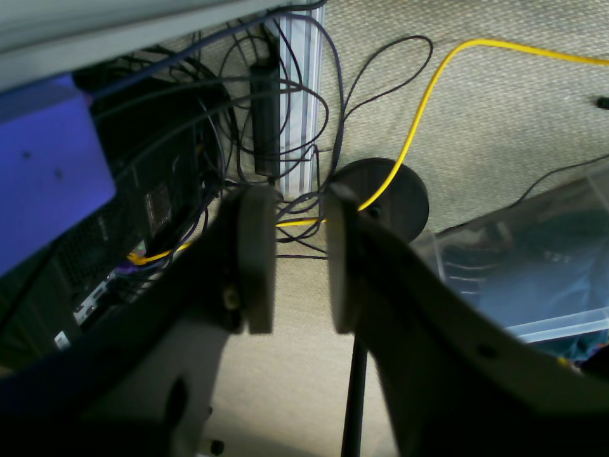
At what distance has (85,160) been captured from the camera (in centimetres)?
12.4

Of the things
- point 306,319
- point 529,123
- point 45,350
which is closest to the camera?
point 45,350

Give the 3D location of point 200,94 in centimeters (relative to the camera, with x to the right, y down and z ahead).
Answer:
(-19.0, -24.4, 63.2)

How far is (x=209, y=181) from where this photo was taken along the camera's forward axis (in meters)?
0.703

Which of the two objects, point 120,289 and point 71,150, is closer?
point 71,150

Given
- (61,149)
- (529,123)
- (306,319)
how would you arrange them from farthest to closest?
(306,319) > (529,123) > (61,149)

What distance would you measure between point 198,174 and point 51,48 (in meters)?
0.559

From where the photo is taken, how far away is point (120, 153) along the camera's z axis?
1.506 feet

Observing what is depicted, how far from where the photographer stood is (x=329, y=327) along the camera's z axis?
40.72 inches

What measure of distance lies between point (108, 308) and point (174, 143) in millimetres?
273

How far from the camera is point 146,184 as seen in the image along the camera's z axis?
0.519 meters

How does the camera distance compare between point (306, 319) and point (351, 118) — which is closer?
point (351, 118)

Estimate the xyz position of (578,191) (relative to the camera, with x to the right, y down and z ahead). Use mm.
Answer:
(463, -63, 593)

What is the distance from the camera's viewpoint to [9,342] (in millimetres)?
370

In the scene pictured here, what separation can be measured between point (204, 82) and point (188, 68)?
4.2cm

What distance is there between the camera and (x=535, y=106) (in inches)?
22.31

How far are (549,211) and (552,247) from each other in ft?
0.278

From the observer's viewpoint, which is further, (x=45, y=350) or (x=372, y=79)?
(x=372, y=79)

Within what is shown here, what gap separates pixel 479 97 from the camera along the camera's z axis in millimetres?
574

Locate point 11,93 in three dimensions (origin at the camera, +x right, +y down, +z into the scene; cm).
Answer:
(-9.9, -4.6, 11.4)

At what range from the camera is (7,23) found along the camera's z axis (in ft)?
0.365

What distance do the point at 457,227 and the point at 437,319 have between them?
2.370 ft

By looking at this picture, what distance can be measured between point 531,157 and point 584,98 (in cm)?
11.2
